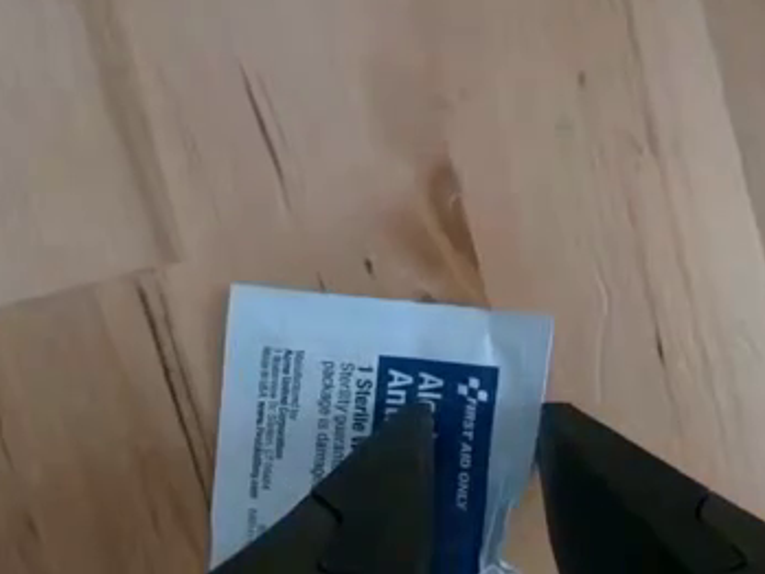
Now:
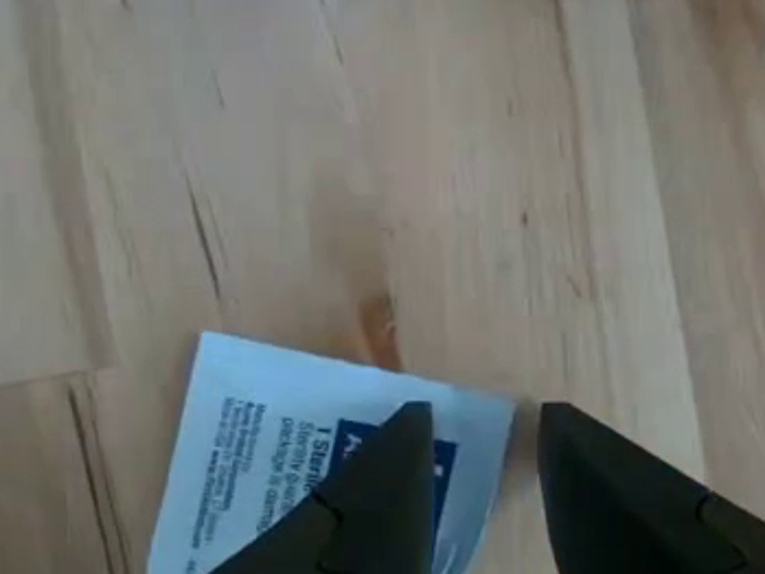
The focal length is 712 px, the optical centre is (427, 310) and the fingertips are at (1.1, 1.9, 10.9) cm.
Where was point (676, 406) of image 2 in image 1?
[746, 252]
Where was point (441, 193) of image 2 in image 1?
[496, 63]
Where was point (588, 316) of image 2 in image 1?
[651, 170]
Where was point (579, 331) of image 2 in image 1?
[643, 186]
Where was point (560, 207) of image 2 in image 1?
[614, 65]
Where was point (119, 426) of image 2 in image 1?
[192, 321]
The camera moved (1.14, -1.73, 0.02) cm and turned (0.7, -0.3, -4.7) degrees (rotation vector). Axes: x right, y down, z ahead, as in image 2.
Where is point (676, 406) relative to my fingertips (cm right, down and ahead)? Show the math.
In image 1: (746, 252)
Lens distortion: small
Corrected for the turn = (746, 252) rotated by (-0.7, 0.3, 4.7) degrees = (754, 287)
Disparity in y = 287 - 406 = -119 px
Pixels from centre = 287 - 310 = -23 px
Depth = (focal length * move down - pixels from centre * move ahead) / disparity = (712 * (-1.73) - (-23) * 0.02) / (-119) = (-1231.76 - (-0.46)) / (-119) = -1231.3 / (-119) = 10.3 cm
Right of the camera = (x - centre x) * depth / focal length = (676 - 427) * 10.3 / 712 = 3.6 cm
Down from the camera = (y - centre y) * depth / focal length = (406 - 310) * 10.3 / 712 = 1.4 cm
Offset = (right, down, depth) - fingertips = (3.6, 1.4, 10.3) - (1.1, 1.9, 10.9) = (2.5, -0.5, -0.6) cm
If I closed now, would that point be between the fingertips? maybe
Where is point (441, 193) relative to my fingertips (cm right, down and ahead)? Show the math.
In image 1: (496, 63)
Lens distortion: small
Corrected for the turn = (496, 63) rotated by (-0.7, 0.3, 4.7) degrees = (519, 79)
Disparity in y = 79 - 193 = -114 px
Pixels from centre = 79 - 310 = -231 px
Depth = (focal length * move down - pixels from centre * move ahead) / disparity = (712 * (-1.73) - (-231) * 0.02) / (-114) = (-1231.76 - (-4.62)) / (-114) = -1227.14 / (-114) = 10.8 cm
Right of the camera = (x - centre x) * depth / focal length = (441 - 427) * 10.8 / 712 = 0.2 cm
Down from the camera = (y - centre y) * depth / focal length = (193 - 310) * 10.8 / 712 = -1.8 cm
Offset = (right, down, depth) - fingertips = (0.2, -1.8, 10.8) - (1.1, 1.9, 10.9) = (-0.9, -3.7, -0.1) cm
If I closed now, would that point be between the fingertips? no
